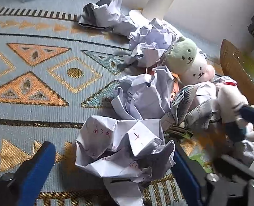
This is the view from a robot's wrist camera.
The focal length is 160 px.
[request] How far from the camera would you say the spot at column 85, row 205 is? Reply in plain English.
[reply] The depth of the spot at column 85, row 205 is 10.4 cm.
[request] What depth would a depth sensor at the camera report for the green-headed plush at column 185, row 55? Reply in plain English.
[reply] The picture puts the green-headed plush at column 185, row 55 at a depth of 19.0 cm.
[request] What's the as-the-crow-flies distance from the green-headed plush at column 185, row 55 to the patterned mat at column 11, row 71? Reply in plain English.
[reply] Between the green-headed plush at column 185, row 55 and the patterned mat at column 11, row 71, the distance is 20.3 cm.
